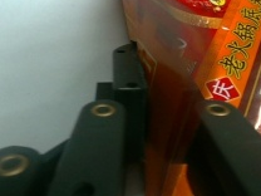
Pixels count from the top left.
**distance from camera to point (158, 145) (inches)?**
3.3

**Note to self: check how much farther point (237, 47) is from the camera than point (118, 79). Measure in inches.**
1.3

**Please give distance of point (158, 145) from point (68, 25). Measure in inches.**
2.3

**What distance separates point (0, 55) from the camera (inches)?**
3.7

